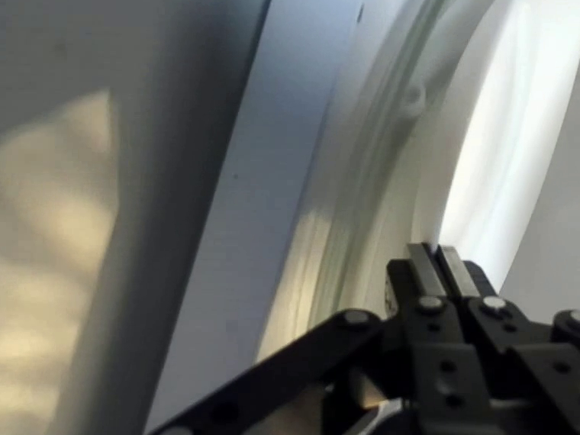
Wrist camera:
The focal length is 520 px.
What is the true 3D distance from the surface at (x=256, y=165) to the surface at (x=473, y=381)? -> Approx. 7.9 cm.
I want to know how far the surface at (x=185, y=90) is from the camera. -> Approx. 14.7 cm.
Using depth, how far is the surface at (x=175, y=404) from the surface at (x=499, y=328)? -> Approx. 8.7 cm.
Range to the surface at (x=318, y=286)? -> Approx. 14.9 cm.
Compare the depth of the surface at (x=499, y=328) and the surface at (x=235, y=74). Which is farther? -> The surface at (x=235, y=74).
